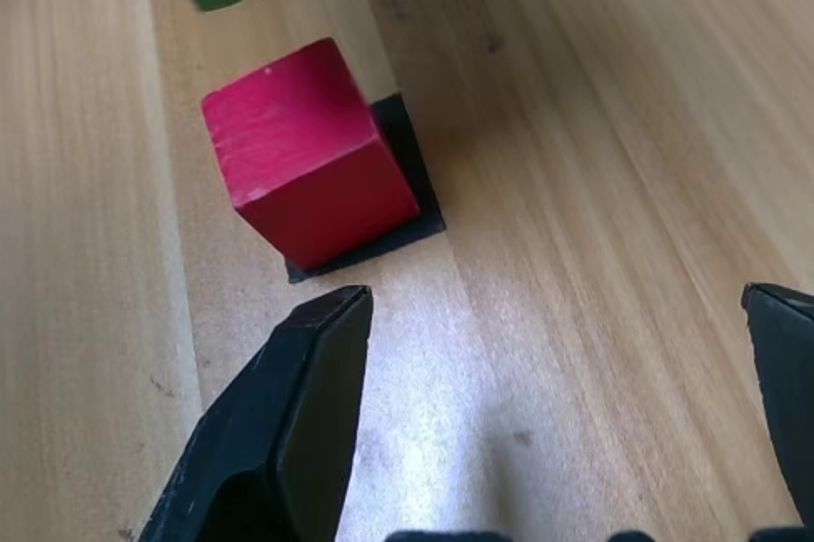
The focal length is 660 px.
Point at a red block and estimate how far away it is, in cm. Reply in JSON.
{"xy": [311, 174], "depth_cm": 16.1}
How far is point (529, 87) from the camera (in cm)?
20.9
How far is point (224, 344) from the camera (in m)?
0.189
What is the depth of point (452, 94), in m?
0.213
